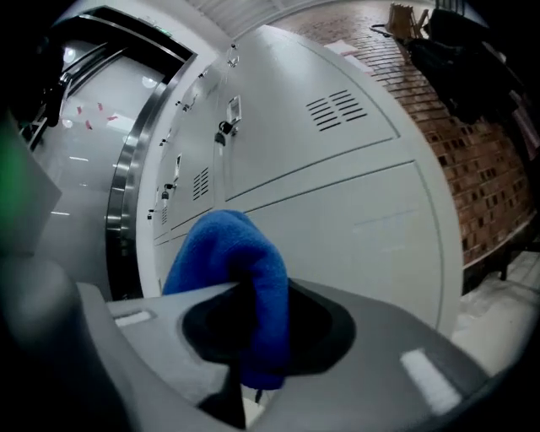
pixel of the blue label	No blue label in this image.
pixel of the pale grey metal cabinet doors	(x=355, y=220)
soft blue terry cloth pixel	(x=224, y=252)
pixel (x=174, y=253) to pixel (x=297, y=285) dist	400 millimetres.
